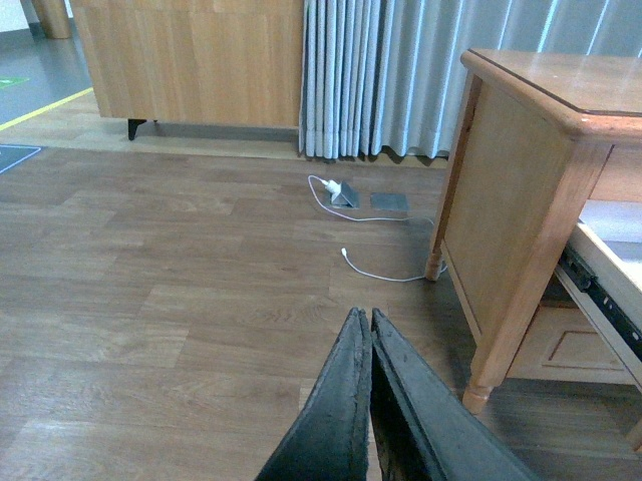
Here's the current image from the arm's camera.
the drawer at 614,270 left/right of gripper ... right
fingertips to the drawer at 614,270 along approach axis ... 0.251 m
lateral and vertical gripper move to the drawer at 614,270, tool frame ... right by 0.283 m; down by 0.151 m
